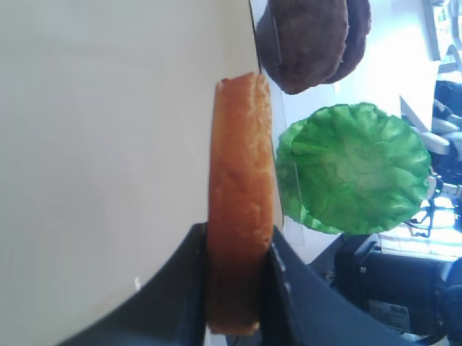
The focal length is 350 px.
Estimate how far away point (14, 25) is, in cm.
17.4
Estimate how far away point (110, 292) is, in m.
0.207
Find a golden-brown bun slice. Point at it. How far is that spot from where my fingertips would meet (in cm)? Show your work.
Where the fingertips would meet: pixel (234, 238), depth ≈ 12.1 cm
Golden-brown bun slice: pixel (240, 230), depth ≈ 9.4 cm
Ahead = object depth − fingertip depth = 9.4 − 12.1 = -2.7 cm
Right of the fingertips ≈ 0.1 cm
Down from the fingertips ≈ -0.8 cm
Total distance = √(ahead² + right² + down²) = √((-2.7)² + 0.1² + (-0.8)²) = 2.8 cm
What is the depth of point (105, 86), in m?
0.208
